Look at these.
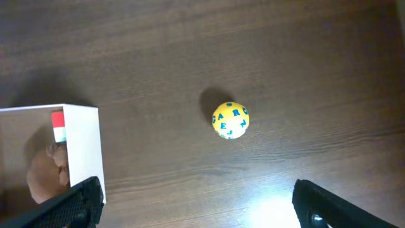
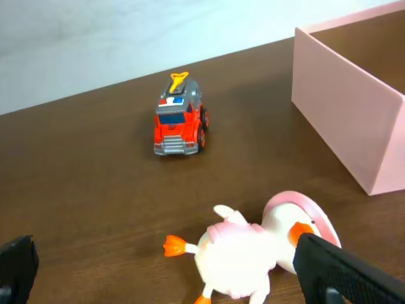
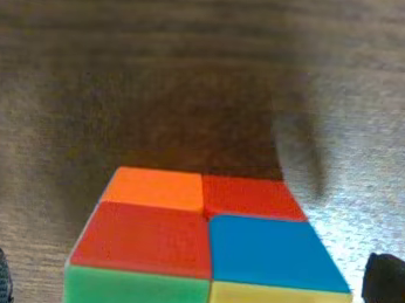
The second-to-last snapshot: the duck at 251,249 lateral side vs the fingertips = Right.
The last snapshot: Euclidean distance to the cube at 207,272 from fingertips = 0.03 meters.
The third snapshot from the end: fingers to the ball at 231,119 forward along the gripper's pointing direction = 0.24 meters.
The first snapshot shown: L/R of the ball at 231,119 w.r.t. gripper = Right.
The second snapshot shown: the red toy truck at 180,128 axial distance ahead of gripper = 0.24 meters.
